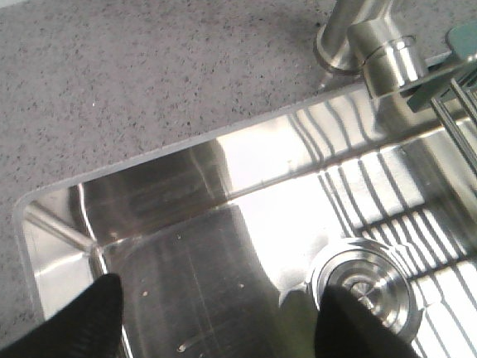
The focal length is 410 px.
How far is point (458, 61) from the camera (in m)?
0.270
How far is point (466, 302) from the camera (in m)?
0.471
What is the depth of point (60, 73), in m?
0.334
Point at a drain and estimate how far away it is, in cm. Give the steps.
Pixel: (359, 264)
Endpoints: (313, 263), (415, 300)
Apparent span = √((415 - 313)² + (300 - 263)²) = 109 px
Actual span ≈ 12.2 cm
Depth = focal length × actual span / apparent span = 410 × 12.2 / 109 = 45.9 cm
